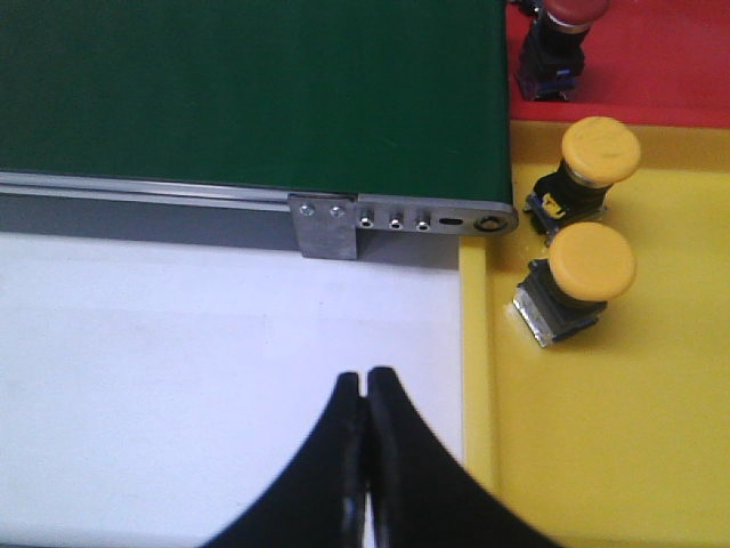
Pixel (339, 198) vs pixel (307, 271), which is nearer the lens?
pixel (339, 198)

Estimate depth: pixel (470, 262). Answer in centimeters. Leave out the unit.
30.4

how far pixel (359, 171) from pixel (470, 262)
Answer in centimeters. Leave out the unit.
7.8

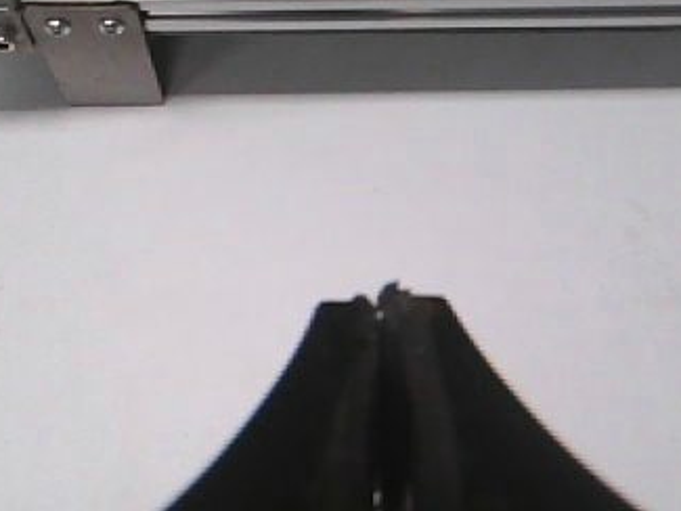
Pixel (334, 474) vs pixel (432, 310), which is nearer the lens?
pixel (334, 474)

Estimate depth: pixel (617, 78). Answer in centimeters. Leave out the unit.
36.8

how far pixel (617, 78) from pixel (432, 310)
Answer in centimeters. Leave out the unit.
27.3

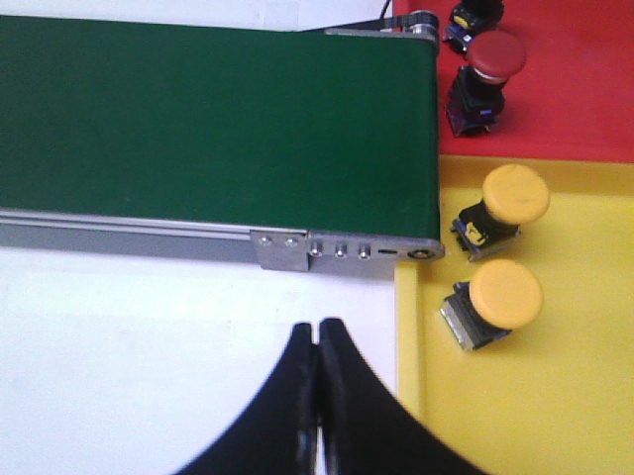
Estimate depth: pixel (350, 67). Answer in centimeters. Leave out the unit.
32.8

how far pixel (208, 270) from pixel (197, 435)
Answer in centimeters. Leave out the unit.
10.7

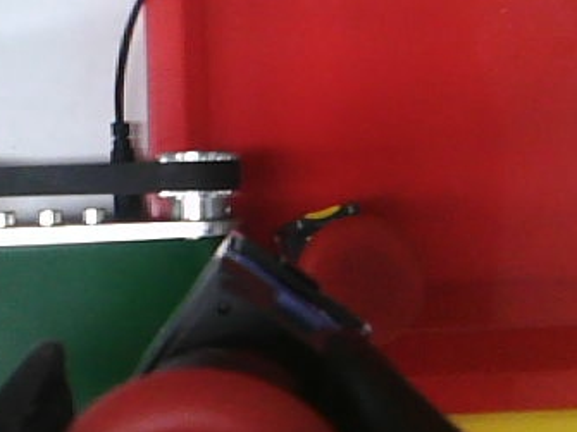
Estimate depth: pixel (560, 243). Answer in centimeters. Leave out the unit.
34.2

how far pixel (459, 419) from pixel (93, 333)
Answer in centimeters. Leave out the unit.
15.4

